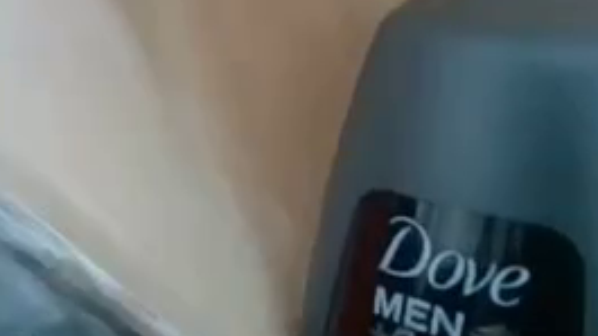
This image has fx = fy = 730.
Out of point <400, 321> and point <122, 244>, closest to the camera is point <400, 321>.
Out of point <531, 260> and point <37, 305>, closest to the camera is point <531, 260>.
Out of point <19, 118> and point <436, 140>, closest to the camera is point <436, 140>.
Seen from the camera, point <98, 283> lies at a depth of 4.3 in.
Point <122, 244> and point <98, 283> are 0.3 in apart.
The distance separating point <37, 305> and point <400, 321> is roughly 2.5 in.
